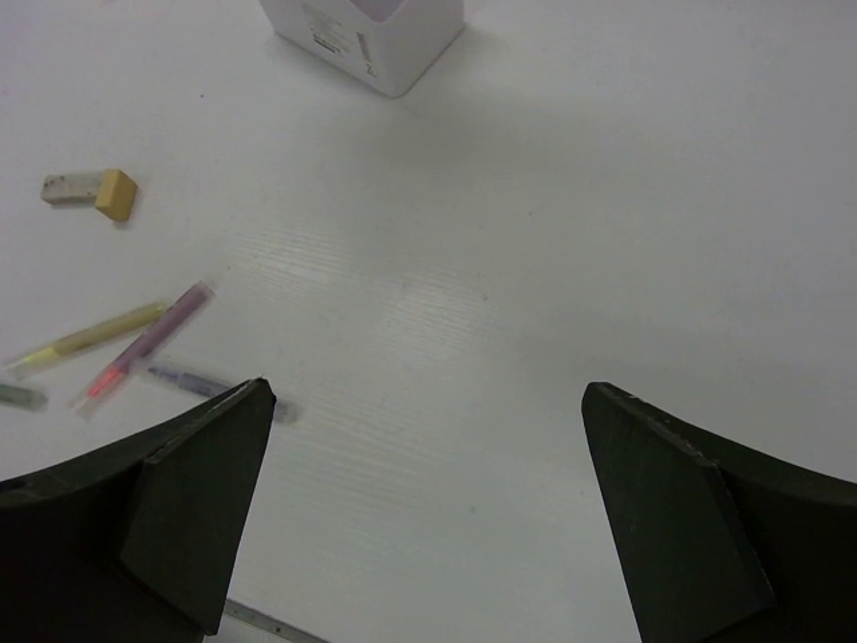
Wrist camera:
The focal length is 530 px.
Operator: Check whether the end effector's approach axis comes within 0.022 m of the box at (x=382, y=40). (yes/no)
Robot: no
Operator: Is the grey pen at (x=182, y=378) less than 0.1 m from the gripper's fingertips? (yes/no)
Robot: no
Operator: The grey-green pen at (x=28, y=402): how far in front of the fingers, along the direction the hand points, in metres? Tell me briefly.
Robot: Estimated 0.11 m.
